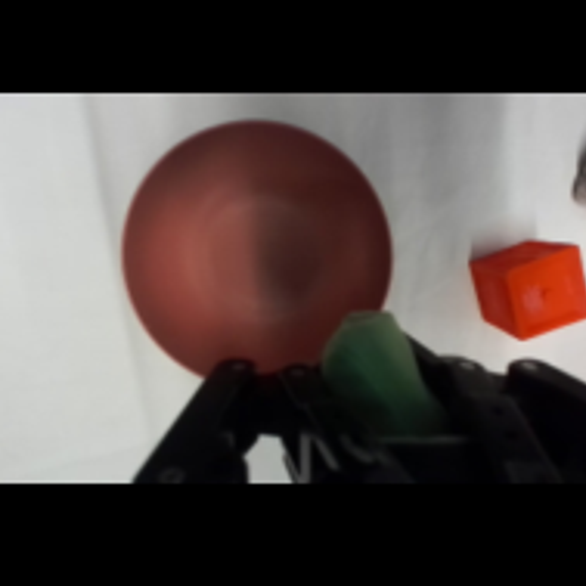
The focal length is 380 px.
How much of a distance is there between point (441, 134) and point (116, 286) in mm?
284

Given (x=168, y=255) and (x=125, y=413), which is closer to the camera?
(x=168, y=255)

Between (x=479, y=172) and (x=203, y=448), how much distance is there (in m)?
0.30

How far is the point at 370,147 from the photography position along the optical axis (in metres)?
0.29

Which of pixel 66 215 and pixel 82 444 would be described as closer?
pixel 66 215

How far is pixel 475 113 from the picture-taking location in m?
0.29

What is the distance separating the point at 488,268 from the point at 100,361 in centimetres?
31.9

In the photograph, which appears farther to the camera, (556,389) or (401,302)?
(401,302)

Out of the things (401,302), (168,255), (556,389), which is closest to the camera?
(556,389)

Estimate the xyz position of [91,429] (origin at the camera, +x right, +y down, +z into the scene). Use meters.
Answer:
(-0.171, 0.116, 0.328)

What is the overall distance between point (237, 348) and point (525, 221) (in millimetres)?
256

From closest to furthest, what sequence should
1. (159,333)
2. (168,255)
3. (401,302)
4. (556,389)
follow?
(556,389) → (159,333) → (168,255) → (401,302)

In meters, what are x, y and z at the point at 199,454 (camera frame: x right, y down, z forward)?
(-0.021, 0.036, 0.084)

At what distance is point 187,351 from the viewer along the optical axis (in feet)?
0.86

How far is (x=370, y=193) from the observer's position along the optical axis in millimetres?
237

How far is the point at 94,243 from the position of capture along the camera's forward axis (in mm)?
300

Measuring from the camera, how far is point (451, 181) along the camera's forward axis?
0.967 feet

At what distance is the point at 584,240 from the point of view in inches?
11.97

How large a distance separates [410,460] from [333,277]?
222 mm

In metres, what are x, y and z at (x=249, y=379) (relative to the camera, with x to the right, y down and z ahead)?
(-0.013, 0.027, 0.117)

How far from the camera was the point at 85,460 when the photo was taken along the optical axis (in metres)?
0.33

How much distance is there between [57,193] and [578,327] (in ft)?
1.45

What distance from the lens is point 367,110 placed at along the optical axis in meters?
0.28
